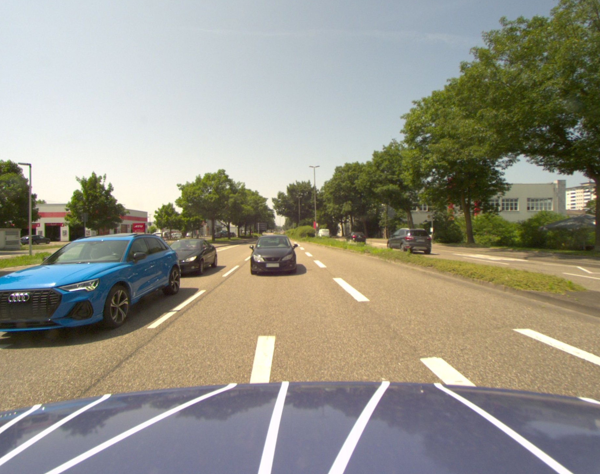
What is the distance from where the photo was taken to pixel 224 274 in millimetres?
11808

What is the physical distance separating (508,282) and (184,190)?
1549 inches

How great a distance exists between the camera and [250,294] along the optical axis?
7.97m

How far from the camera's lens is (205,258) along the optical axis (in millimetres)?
11634

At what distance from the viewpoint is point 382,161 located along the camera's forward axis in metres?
41.4

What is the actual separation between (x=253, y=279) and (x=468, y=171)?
2138cm

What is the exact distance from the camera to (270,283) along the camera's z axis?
9.59 m

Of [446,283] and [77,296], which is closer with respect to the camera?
[77,296]

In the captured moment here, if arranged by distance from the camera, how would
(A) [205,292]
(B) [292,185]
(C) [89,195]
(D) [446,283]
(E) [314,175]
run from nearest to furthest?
1. (A) [205,292]
2. (D) [446,283]
3. (C) [89,195]
4. (E) [314,175]
5. (B) [292,185]

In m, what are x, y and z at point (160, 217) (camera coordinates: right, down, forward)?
(-26.62, -3.60, 54.71)

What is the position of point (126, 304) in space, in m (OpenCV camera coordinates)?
(-3.19, 1.23, 5.28)

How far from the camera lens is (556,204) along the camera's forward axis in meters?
73.1

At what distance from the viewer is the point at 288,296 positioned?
7.68 m

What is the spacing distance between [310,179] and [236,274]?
68189 mm

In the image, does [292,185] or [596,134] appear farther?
[292,185]

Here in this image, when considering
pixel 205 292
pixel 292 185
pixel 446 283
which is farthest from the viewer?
pixel 292 185

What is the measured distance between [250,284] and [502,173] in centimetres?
2741

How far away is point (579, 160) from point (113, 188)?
41264mm

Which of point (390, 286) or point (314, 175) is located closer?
point (390, 286)

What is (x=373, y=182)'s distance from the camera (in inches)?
1681

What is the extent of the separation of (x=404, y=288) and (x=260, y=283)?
171 inches

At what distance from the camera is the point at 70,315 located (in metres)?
4.07

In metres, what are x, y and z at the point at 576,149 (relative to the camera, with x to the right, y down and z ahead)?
(16.88, -5.37, 19.07)
